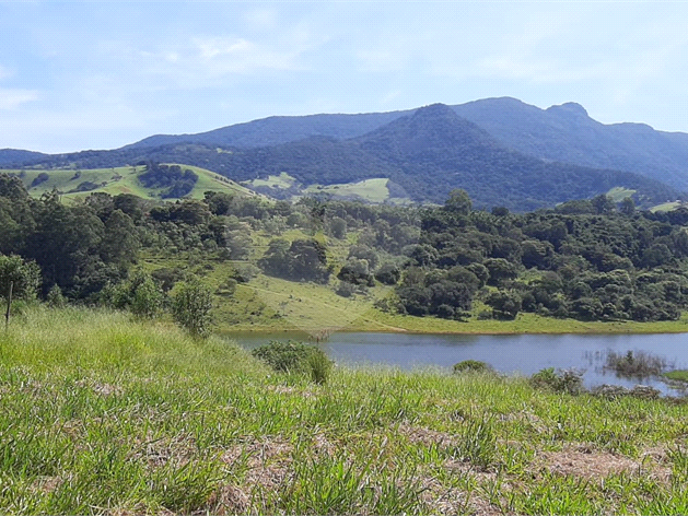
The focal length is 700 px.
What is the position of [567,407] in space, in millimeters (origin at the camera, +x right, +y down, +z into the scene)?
(1789, 1200, 5714)

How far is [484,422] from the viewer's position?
4.45m

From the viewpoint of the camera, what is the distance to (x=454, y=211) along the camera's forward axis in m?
74.0

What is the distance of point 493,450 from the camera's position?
378 cm

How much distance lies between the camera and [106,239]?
48701 millimetres

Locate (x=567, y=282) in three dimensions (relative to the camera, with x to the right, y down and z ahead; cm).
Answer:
(2122, 235, 6775)

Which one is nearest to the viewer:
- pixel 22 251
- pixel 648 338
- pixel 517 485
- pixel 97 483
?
pixel 97 483

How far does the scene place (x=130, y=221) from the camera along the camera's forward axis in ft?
167

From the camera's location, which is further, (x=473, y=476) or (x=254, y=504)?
(x=473, y=476)

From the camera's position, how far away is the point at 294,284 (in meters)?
28.0

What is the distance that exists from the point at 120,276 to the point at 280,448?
150ft

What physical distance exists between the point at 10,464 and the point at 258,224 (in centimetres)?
3218

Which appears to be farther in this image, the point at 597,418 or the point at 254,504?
the point at 597,418

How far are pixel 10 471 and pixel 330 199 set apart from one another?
47993 millimetres

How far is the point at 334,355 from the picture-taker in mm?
12977

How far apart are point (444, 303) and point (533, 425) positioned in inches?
2075

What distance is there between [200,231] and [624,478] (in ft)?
171

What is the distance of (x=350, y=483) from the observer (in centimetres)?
284

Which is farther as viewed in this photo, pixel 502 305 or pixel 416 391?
pixel 502 305

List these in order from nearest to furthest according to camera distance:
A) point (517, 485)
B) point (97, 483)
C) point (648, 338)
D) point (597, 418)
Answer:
point (97, 483) < point (517, 485) < point (597, 418) < point (648, 338)

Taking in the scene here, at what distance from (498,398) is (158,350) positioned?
4.14m

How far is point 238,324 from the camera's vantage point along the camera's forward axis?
43725 millimetres

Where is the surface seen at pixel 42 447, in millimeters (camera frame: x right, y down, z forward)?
(-1317, 828, 3031)
